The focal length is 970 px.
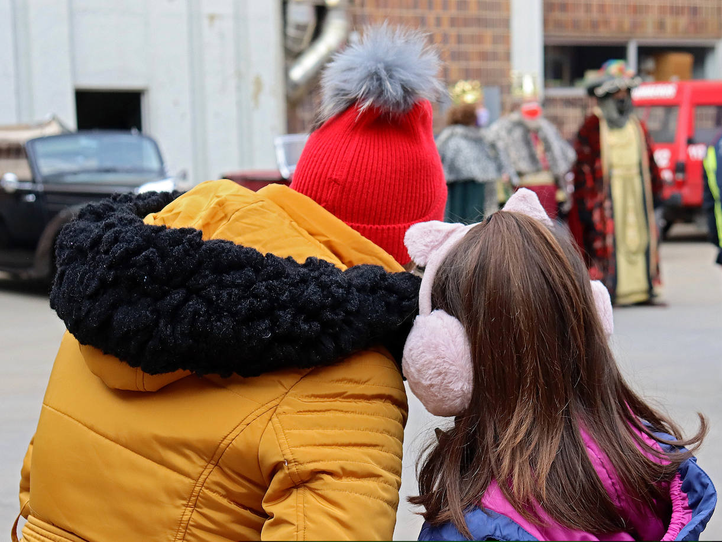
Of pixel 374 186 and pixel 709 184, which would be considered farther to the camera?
pixel 709 184

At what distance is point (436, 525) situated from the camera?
5.29ft

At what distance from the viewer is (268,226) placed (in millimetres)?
1620

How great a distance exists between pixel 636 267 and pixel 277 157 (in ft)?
17.9

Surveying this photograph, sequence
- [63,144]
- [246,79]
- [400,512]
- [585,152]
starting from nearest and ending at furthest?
[400,512] < [585,152] < [63,144] < [246,79]

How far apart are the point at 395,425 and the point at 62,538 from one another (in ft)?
2.04

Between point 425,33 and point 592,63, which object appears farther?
point 592,63

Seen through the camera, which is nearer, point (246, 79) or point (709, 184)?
point (709, 184)

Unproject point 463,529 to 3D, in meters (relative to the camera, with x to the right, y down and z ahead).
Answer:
(0.16, 0.41, 1.54)

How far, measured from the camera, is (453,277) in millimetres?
1649

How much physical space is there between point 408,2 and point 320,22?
1.76 metres

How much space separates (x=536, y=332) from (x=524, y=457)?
206 millimetres

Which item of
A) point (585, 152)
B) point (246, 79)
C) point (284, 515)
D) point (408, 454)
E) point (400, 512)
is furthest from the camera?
point (246, 79)

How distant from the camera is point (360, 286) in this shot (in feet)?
5.05

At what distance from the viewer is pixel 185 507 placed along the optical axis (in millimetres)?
1504

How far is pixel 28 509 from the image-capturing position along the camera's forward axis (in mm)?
1895

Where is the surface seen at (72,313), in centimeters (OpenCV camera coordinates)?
(-45, 7, 152)

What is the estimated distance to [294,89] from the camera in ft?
53.2

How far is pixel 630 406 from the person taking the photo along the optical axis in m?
1.81

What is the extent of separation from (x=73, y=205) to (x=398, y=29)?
8882 mm

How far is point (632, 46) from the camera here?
19724mm

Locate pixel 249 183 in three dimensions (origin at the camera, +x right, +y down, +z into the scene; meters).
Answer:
(-1.34, -1.05, 11.72)

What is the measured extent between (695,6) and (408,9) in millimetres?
6838
